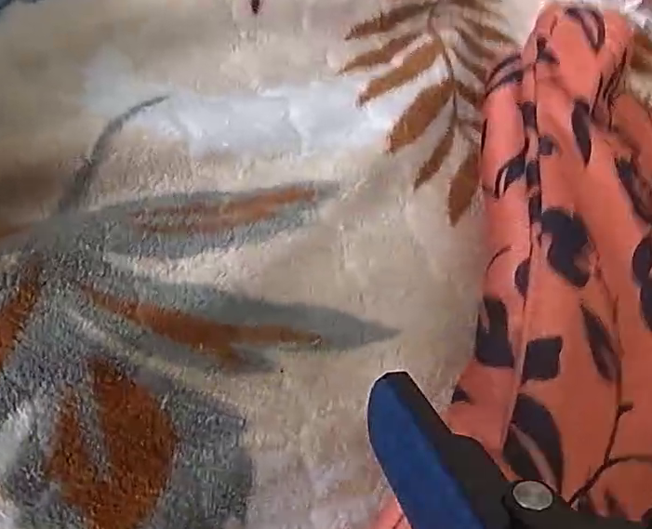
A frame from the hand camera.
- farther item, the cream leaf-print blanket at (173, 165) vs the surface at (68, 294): cream leaf-print blanket at (173, 165)
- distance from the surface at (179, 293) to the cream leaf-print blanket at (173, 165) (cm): 4.0
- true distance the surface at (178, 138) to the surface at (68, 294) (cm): 5.9
